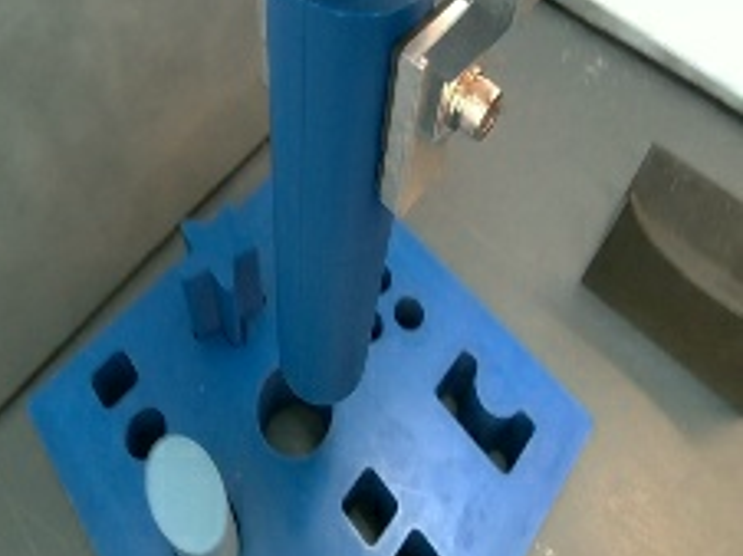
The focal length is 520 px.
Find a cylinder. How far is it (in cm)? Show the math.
Pixel: (185, 495)
Endpoints: (156, 520), (225, 498)
Apparent size = √((225 - 156)² + (520 - 498)²) = 72 px
True size ≈ 3.0 cm
Depth = focal length × true size / apparent size = 520 × 3.0 / 72 = 21.7 cm
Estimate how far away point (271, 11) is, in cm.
12.5
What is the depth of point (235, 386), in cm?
29.8
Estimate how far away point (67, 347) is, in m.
0.36
